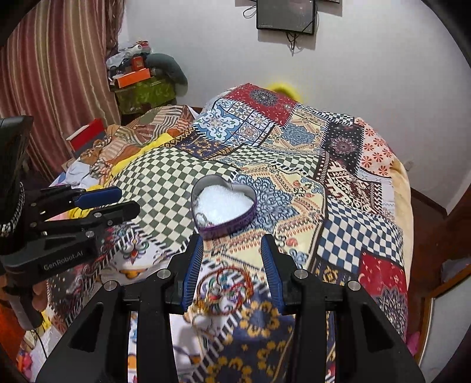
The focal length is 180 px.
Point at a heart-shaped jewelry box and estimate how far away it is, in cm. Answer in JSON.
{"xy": [210, 232], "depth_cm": 24.6}
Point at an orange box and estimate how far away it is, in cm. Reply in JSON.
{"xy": [133, 77], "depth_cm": 110.5}
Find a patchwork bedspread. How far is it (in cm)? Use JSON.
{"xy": [321, 173], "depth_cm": 36.9}
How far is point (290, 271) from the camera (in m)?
0.080
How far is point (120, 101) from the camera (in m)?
1.348
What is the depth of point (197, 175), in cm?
33.5
